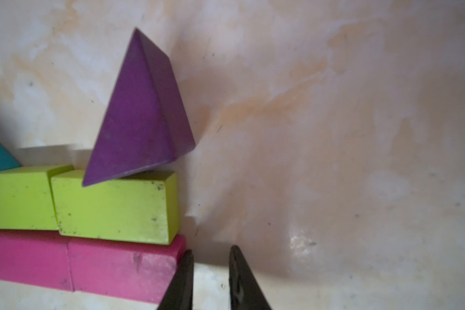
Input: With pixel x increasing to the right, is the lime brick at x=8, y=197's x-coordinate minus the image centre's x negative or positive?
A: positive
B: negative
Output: B
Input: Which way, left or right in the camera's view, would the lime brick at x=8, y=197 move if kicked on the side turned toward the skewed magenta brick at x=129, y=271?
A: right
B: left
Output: B
